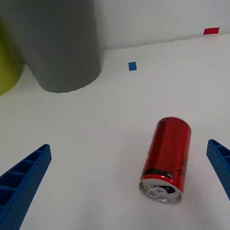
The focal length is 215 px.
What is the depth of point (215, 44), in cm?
57.3
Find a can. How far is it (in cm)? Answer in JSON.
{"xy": [168, 160], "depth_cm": 25.4}
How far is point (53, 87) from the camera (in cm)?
46.0
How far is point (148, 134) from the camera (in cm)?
35.3
